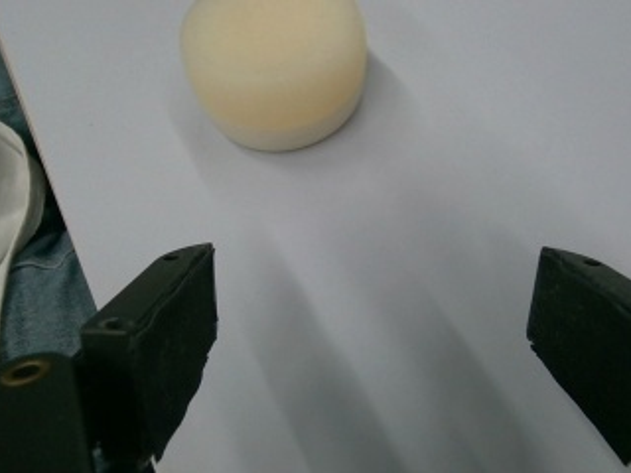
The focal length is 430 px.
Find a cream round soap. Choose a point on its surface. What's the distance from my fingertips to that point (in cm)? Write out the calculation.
Where the fingertips would meet: at (364, 261), depth ≈ 11.2 cm
Cream round soap: at (275, 52), depth ≈ 13.7 cm
Forward = object depth - fingertip depth = 13.7 - 11.2 = 2.5 cm
Right of the fingertips ≈ -2.7 cm
Down from the fingertips ≈ -6.5 cm
Total distance = √(forward² + right² + down²) = √(2.5² + (-2.7)² + (-6.5)²) = 7.5 cm
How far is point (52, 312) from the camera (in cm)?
23.5
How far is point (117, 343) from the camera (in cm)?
6.1
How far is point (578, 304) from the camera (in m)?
0.08
